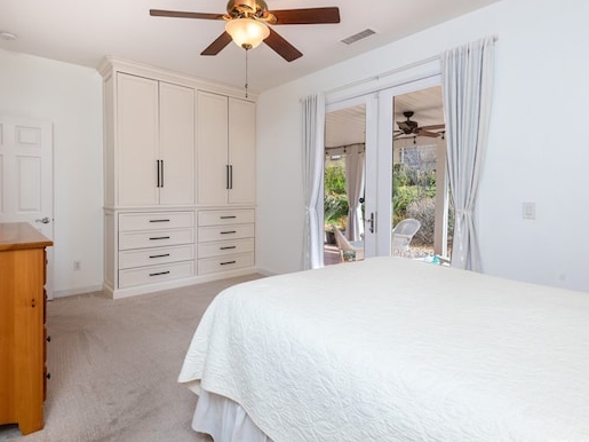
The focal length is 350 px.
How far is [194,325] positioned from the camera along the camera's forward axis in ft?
10.2

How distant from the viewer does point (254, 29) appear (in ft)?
7.10

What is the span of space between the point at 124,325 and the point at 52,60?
2971mm

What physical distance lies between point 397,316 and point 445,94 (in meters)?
2.42

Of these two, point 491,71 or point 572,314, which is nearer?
point 572,314

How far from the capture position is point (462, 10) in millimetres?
2831

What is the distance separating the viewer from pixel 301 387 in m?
1.10

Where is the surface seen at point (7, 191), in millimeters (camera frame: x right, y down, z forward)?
(-2957, -302, 3458)

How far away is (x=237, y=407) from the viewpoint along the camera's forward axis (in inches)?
56.5

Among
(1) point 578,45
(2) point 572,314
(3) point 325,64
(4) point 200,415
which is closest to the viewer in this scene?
(2) point 572,314

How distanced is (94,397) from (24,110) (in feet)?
10.4

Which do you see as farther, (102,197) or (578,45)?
(102,197)

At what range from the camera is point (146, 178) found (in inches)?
159

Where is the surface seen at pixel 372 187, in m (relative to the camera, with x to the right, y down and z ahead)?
(0.81, -0.36, 3.69)

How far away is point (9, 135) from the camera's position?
3446 millimetres

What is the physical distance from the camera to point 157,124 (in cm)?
408

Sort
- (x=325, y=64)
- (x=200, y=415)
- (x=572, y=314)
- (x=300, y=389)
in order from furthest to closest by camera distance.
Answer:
(x=325, y=64) → (x=200, y=415) → (x=572, y=314) → (x=300, y=389)

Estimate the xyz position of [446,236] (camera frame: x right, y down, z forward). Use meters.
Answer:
(1.33, 0.13, 3.13)

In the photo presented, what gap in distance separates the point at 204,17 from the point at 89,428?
2484 mm

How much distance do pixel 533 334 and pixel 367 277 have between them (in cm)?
80

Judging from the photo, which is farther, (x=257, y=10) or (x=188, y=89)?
(x=188, y=89)

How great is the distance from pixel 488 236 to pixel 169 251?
3.40m

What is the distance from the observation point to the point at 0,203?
3.43 meters
